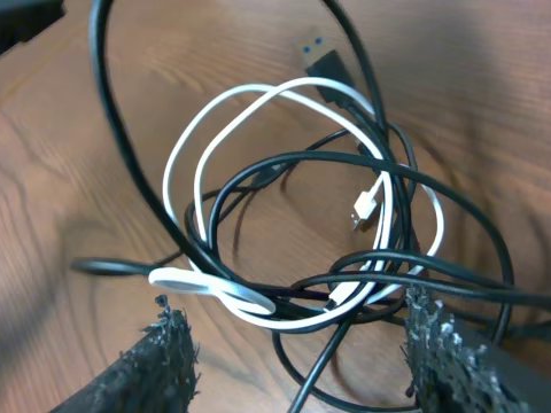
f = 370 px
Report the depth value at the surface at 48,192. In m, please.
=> 0.470
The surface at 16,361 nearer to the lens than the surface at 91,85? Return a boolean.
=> true
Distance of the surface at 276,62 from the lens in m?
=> 0.412
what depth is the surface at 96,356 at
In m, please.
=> 0.299
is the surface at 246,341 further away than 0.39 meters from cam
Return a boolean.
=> false
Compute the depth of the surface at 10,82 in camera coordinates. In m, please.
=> 0.737
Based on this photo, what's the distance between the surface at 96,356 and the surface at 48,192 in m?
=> 0.261
